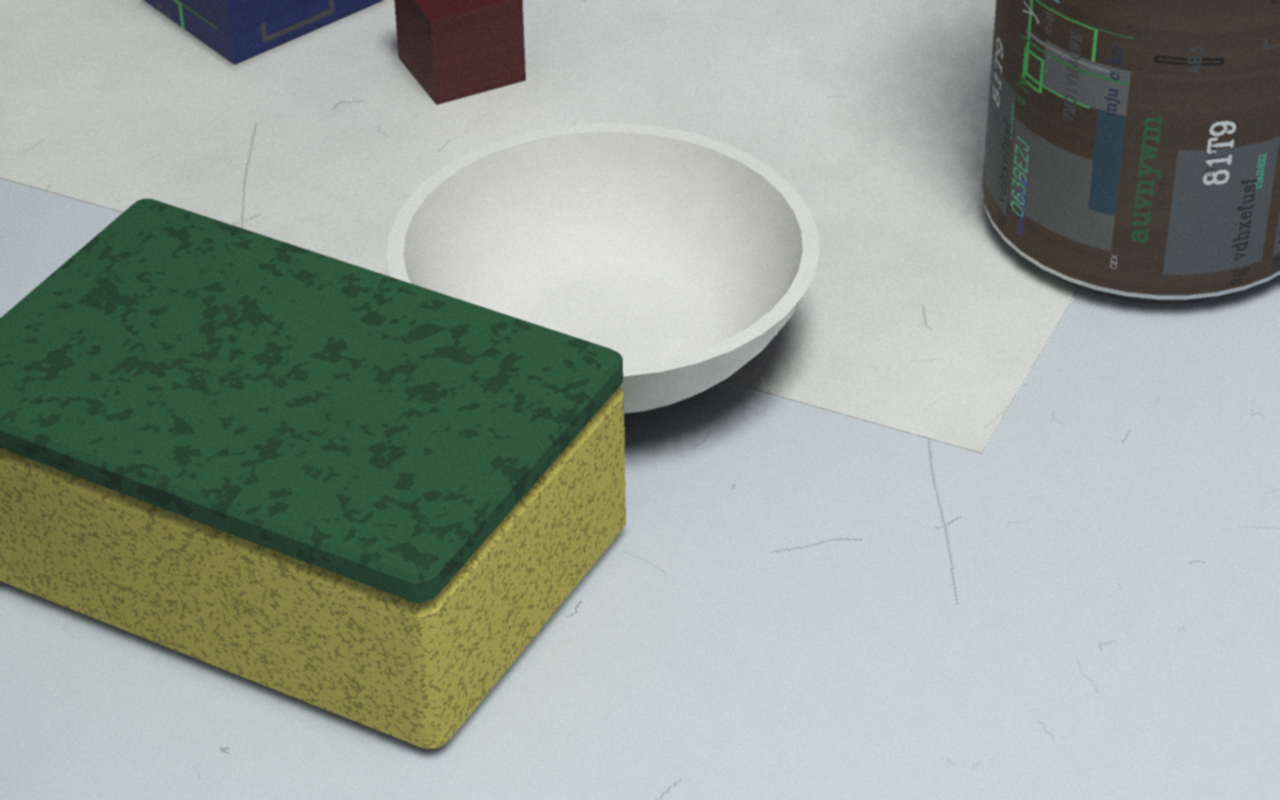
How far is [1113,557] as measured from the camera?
509 mm

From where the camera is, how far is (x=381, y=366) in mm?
490

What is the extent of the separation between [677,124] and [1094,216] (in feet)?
0.332

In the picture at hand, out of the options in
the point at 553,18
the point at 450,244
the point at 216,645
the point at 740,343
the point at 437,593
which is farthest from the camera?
the point at 553,18

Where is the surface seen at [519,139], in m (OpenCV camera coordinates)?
(-0.023, -0.050, 0.567)

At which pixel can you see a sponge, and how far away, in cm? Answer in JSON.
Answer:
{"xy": [302, 466], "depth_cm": 47.0}

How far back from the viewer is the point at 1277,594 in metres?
0.502

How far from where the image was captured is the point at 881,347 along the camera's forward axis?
55.5 cm

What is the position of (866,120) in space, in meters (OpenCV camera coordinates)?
(0.047, -0.058, 0.614)

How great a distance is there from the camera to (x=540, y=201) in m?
0.569

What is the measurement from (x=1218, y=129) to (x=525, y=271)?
0.132 metres

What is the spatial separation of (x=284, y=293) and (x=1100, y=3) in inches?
5.98

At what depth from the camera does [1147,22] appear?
0.523 metres

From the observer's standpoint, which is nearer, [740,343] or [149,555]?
[149,555]

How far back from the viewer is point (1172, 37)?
0.523 meters

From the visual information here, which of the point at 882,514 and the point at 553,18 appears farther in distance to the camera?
the point at 553,18

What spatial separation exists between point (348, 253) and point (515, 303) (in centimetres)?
4.0

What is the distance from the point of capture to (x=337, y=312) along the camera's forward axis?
502 millimetres
